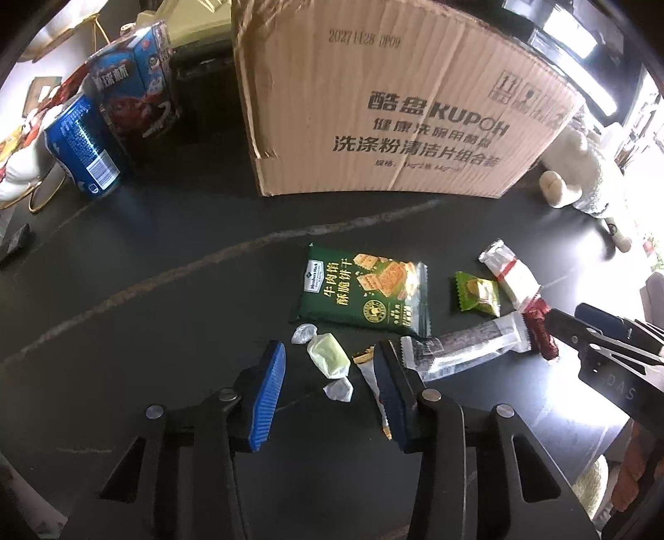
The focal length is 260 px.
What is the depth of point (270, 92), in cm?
9.8
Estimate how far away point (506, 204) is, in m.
0.21
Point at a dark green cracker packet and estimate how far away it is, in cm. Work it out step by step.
Position in the image: (365, 291)
Edges: (363, 327), (374, 255)
Span in pixels = sqrt((374 - 363)^2 + (327 - 255)^2) = 73 px
Physical span: about 4.7 cm
Depth = focal length * physical span / span in pixels = 260 * 4.7 / 73 = 16.7 cm
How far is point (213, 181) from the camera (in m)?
0.19
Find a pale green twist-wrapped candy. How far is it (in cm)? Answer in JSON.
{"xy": [328, 356], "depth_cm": 14.2}
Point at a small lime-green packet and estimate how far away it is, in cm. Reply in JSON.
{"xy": [477, 297], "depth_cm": 15.8}
